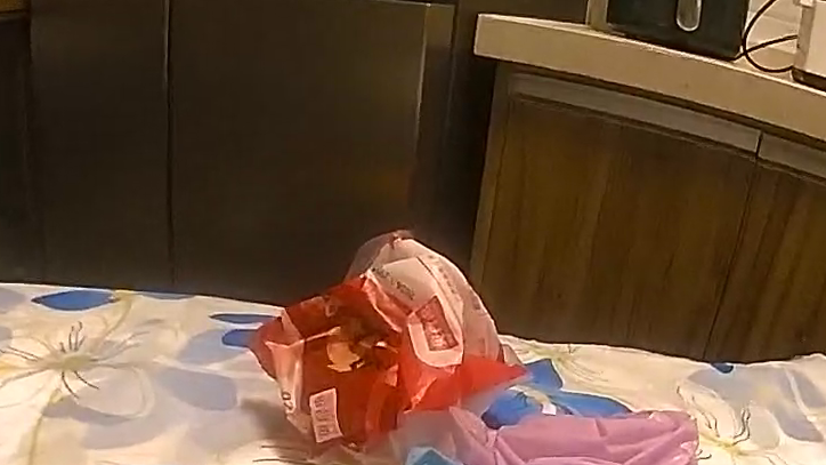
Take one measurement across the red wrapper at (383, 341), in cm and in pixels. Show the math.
Real size ≈ 7.8 cm
Opposite edges: (280, 396), (475, 293)
Apparent size = √((475 - 280)² + (396 - 293)²) = 221 px
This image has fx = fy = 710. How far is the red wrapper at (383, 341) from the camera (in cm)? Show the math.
Distance = focal length · real size / apparent size = 710 · 7.8 / 221 = 25.1 cm
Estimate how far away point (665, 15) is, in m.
0.862
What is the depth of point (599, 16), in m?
1.124
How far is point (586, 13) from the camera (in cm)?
113.7
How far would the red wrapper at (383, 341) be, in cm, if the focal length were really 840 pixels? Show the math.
Distance = focal length · real size / apparent size = 840 · 7.8 / 221 = 29.6 cm
